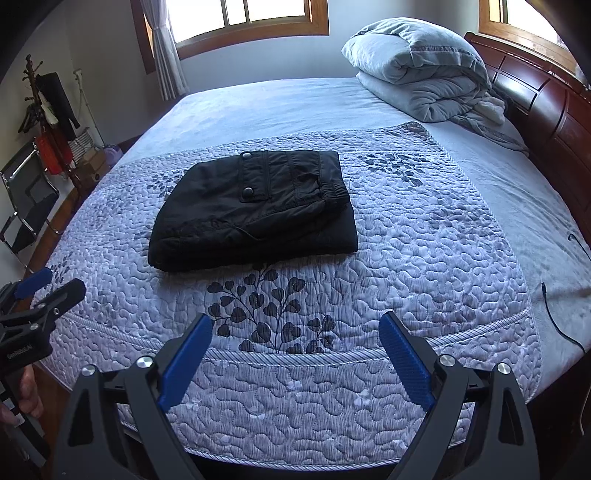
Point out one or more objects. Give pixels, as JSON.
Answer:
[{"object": "black cable", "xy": [551, 319]}]

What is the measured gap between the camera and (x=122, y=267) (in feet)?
1.207

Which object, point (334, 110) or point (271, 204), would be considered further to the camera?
point (334, 110)

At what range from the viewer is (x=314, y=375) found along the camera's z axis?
256 millimetres

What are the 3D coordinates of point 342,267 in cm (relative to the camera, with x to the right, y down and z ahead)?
(7.3, 2.4, 33.6)

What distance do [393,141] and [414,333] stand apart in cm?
55.5

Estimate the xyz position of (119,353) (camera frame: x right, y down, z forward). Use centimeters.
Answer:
(-29.5, 17.1, 27.0)

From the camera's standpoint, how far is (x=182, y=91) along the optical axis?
1470mm

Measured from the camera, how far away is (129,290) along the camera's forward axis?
0.335m

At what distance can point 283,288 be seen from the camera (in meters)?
0.327

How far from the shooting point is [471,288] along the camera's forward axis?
0.283 metres

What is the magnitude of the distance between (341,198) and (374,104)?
0.820m

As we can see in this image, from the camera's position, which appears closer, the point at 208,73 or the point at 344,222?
the point at 344,222

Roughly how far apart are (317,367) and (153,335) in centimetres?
25.6

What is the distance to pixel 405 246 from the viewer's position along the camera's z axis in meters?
0.344

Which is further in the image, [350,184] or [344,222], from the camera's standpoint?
[350,184]

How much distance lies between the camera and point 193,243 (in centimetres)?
29.9

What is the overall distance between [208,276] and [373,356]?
0.274 metres
